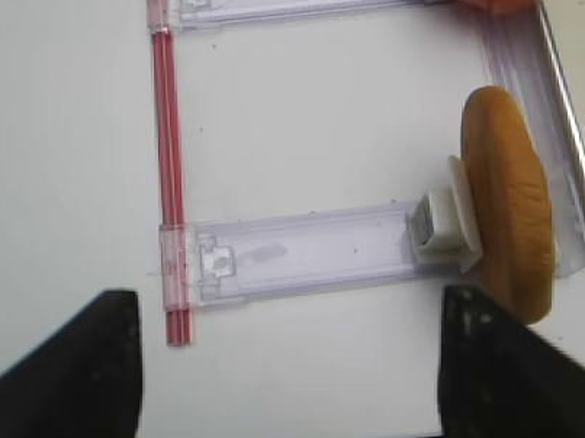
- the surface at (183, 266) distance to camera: 32.4 cm.
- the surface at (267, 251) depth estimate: 32.6 cm.
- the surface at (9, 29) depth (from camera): 35.8 cm.
